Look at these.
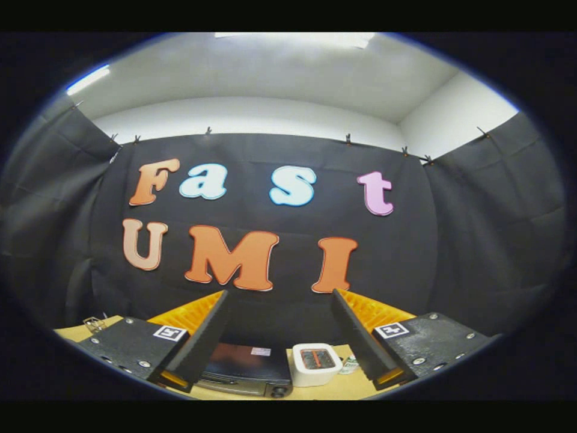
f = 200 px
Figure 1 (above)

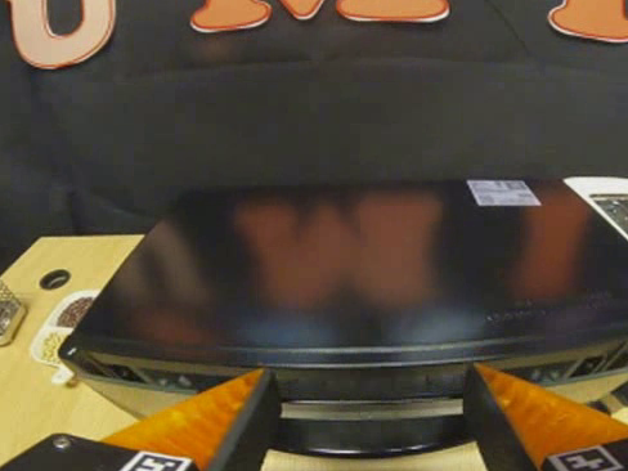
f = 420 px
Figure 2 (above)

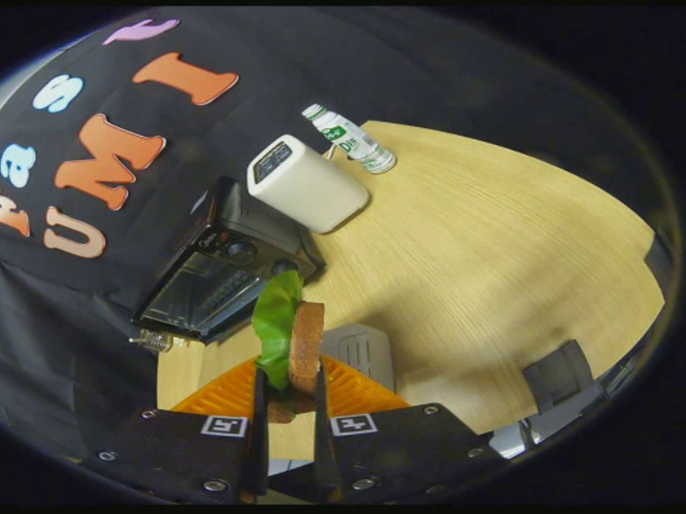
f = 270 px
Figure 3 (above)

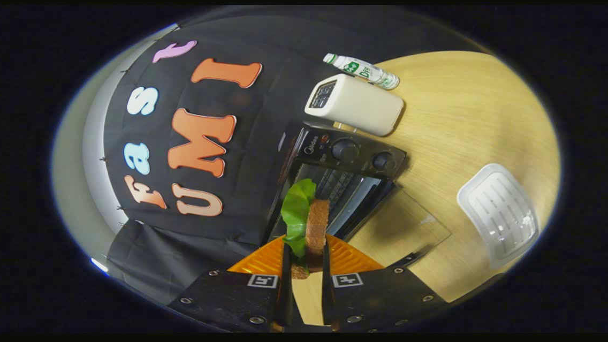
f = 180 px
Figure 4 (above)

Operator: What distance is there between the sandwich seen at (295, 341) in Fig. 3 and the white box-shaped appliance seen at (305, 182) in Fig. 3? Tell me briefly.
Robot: roughly 296 mm
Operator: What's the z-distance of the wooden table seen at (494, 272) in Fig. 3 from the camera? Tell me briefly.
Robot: Its depth is about 243 mm.
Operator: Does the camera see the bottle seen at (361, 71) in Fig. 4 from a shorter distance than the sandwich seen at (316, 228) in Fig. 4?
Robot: no
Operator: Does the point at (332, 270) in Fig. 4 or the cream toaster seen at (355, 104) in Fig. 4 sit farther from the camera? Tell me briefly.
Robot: The cream toaster seen at (355, 104) in Fig. 4 lies farther out.
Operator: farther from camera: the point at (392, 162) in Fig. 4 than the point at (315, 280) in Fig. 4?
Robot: no
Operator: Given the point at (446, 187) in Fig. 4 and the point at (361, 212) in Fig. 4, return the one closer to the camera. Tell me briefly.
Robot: The point at (446, 187) in Fig. 4 is in front.
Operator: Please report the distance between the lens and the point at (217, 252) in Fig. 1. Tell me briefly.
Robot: Somewhere near 740 mm.
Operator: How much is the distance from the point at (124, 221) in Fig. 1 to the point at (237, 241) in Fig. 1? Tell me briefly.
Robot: Close to 626 mm.
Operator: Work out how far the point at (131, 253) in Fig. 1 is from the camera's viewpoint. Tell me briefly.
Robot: About 709 mm.
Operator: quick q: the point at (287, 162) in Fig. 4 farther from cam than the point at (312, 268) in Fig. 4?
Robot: yes
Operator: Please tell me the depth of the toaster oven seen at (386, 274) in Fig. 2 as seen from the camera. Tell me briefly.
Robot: Maybe 245 mm.
